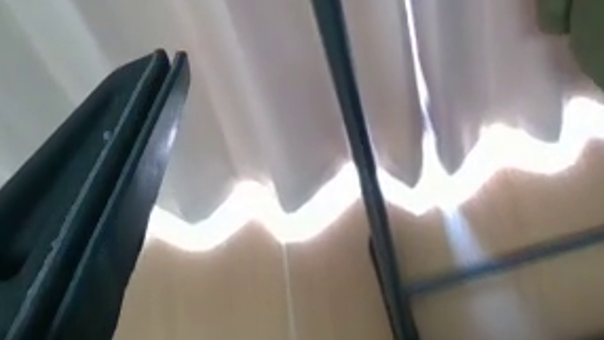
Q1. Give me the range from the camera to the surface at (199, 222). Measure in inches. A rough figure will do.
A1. Roughly 50 inches

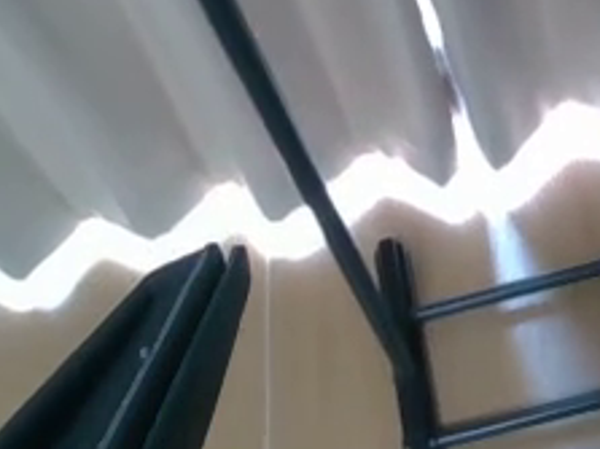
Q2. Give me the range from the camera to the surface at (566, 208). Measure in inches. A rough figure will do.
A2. Roughly 41 inches

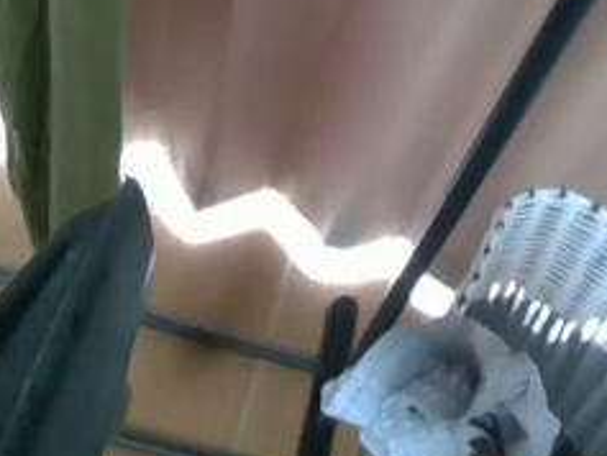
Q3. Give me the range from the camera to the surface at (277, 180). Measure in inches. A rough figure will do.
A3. Roughly 46 inches

